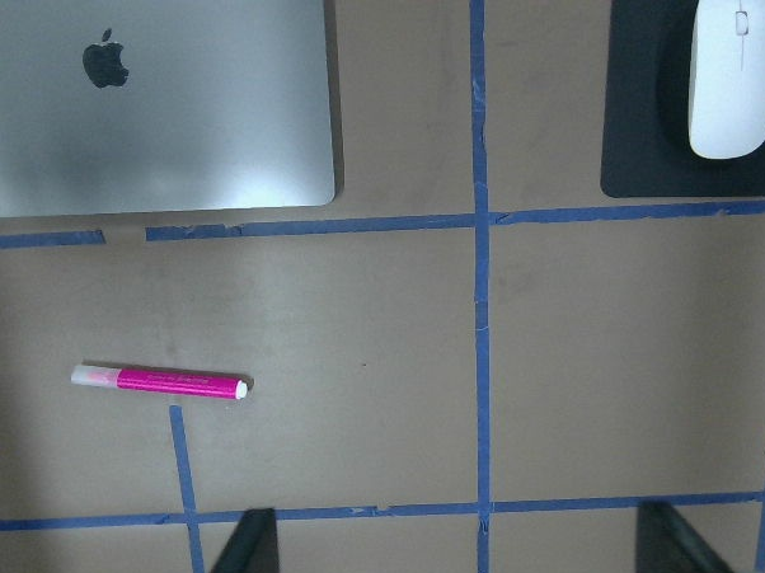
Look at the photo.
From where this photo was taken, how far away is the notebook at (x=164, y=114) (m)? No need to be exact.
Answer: ~0.41m
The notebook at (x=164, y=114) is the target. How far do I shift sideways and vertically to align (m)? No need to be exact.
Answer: left 0.18m; up 0.17m
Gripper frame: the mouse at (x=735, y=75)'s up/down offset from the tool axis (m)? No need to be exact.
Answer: up 0.19m
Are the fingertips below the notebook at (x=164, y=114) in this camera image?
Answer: yes
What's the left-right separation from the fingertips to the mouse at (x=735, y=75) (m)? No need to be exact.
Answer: right 0.20m
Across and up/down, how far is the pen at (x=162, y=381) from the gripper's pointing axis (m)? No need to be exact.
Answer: left 0.20m; down 0.03m
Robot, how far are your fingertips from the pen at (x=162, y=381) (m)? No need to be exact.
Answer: ~0.36m
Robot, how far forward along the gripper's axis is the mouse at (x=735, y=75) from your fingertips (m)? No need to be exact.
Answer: ~0.25m
